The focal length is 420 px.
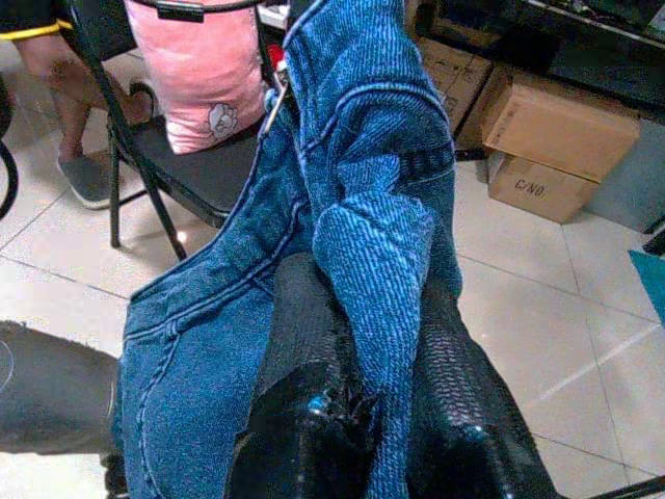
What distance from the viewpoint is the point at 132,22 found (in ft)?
2.508

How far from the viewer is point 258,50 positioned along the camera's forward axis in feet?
3.003

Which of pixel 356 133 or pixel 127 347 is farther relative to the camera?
pixel 127 347

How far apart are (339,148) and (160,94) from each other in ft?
2.902

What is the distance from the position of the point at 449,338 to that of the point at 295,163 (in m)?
0.079

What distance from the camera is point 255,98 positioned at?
950mm

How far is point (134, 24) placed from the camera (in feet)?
2.514

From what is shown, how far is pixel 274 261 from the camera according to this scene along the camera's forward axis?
129mm

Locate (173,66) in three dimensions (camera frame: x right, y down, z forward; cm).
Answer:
(-30.6, -34.3, 79.9)

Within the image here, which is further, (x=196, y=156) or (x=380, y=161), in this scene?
(x=196, y=156)

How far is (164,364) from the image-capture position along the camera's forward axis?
0.136 meters

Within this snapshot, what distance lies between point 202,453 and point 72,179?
129.2cm

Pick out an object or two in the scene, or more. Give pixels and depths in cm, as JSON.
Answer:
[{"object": "chair", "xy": [197, 173], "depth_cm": 87.3}]

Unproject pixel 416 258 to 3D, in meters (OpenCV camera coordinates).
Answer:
(0.013, 0.002, 0.068)

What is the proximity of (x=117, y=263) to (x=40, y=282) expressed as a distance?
6.70 inches

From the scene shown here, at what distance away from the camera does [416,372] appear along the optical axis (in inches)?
2.39

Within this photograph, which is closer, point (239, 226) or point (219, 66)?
point (239, 226)

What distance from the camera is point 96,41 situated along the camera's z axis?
773mm
